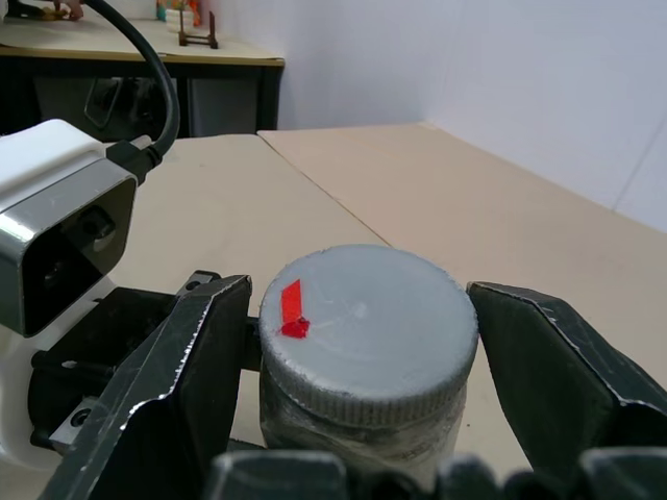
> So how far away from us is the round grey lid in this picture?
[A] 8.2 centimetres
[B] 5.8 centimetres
A
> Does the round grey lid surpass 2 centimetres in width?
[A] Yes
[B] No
A
